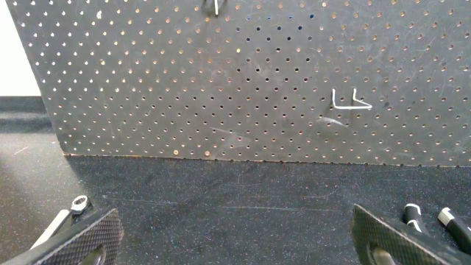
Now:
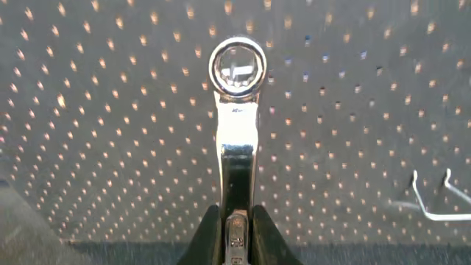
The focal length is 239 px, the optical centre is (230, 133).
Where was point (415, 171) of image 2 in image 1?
[333, 87]
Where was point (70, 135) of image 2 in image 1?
[97, 43]
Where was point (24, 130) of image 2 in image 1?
[64, 37]
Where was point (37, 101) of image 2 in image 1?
[80, 13]
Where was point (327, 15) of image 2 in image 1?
out of view
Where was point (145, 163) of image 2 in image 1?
[147, 71]
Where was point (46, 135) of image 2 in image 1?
[79, 42]
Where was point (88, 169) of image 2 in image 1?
[103, 76]
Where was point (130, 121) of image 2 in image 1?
[143, 33]
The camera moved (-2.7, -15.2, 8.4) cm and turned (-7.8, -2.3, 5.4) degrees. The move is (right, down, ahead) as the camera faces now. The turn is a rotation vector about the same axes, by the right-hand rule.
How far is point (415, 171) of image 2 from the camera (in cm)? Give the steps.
Match in image 1: (333, 87)
Lens distortion: small
Corrected for the turn = (333, 87) rotated by (7.8, 2.3, -5.4) degrees = (342, 40)
Parallax in y = 40 - 171 = -131 px
Pixels from centre = 40 - 133 = -93 px
Depth = (focal length * move down - pixels from centre * move ahead) / parallax = (239 * (-15.2) - (-93) * 8.4) / (-131) = (-3632.8 - (-781.2)) / (-131) = -2851.6 / (-131) = 21.8 cm
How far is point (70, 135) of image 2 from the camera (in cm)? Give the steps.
Match in image 1: (97, 43)
Lens distortion: small
Corrected for the turn = (97, 43) rotated by (7.8, 2.3, -5.4) degrees = (92, 20)
Parallax in y = 20 - 135 = -115 px
Pixels from centre = 20 - 133 = -113 px
Depth = (focal length * move down - pixels from centre * move ahead) / parallax = (239 * (-15.2) - (-113) * 8.4) / (-115) = (-3632.8 - (-949.2)) / (-115) = -2683.6 / (-115) = 23.3 cm
